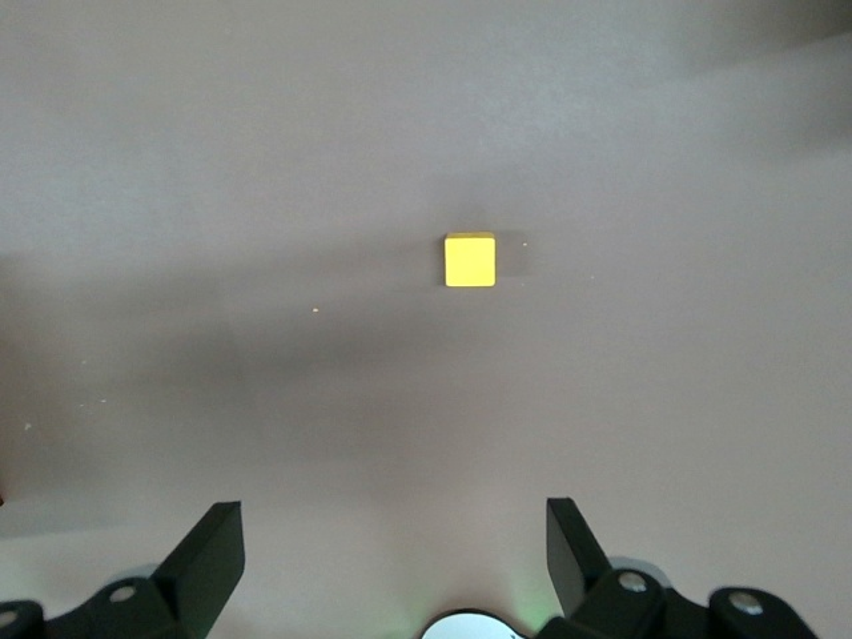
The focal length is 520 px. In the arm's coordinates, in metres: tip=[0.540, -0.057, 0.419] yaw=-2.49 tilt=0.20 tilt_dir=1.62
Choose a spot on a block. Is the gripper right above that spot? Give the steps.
Block: pixel (469, 258)
Going straight down, the gripper lands at: (456, 277)
Offset right in the picture: about 0.013 m
Offset up in the picture: about 0.019 m
Picture right, in the arm's axes = (cos(yaw), sin(yaw)) = (cos(-2.49), sin(-2.49)) = (-0.795, -0.606)
Picture up, in the arm's axes = (-sin(yaw), cos(yaw)) = (0.606, -0.795)
Move = offset right * picture right + offset up * picture up = 0.013 * (-0.795, -0.606) + 0.019 * (0.606, -0.795) = (0.001, -0.023) m
New position = tip + move = (0.540, -0.057) + (0.001, -0.023) = (0.541, -0.080) m
Distance to move = sqrt(0.001^2 + (-0.023)^2) = 0.023 m
Lined up (within 0.02 m)? 0.023 >= 0.02, so no
